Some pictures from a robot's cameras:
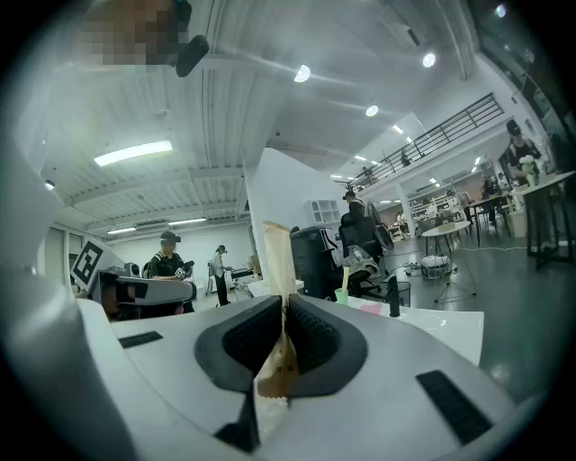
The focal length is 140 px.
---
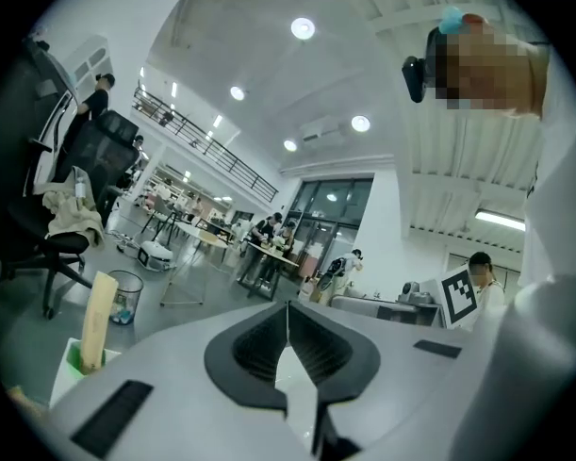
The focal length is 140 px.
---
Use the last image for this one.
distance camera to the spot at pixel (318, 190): 6.49m
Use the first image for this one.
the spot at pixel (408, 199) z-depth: 4.74m
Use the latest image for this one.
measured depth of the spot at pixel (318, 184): 6.59m
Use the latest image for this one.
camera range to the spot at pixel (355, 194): 5.11m
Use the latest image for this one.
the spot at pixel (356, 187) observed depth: 5.20m
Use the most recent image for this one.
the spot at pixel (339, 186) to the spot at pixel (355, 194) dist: 0.92m
